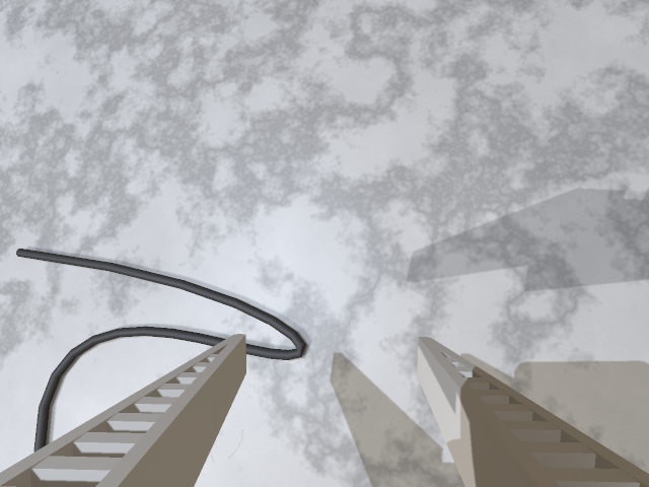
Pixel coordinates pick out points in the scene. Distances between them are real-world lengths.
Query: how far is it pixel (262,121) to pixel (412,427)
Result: About 19.6 centimeters.
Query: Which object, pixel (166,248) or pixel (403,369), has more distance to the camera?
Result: Pixel (166,248).
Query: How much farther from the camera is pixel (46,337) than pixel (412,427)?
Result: About 4.2 centimeters.
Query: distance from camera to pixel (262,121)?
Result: About 25.0 centimeters.
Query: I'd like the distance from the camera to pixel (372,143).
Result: About 23.5 centimeters.
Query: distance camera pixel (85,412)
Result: About 22.9 centimeters.
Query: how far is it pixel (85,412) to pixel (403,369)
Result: About 18.3 centimeters.
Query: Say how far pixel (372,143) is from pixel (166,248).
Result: About 13.9 centimeters.
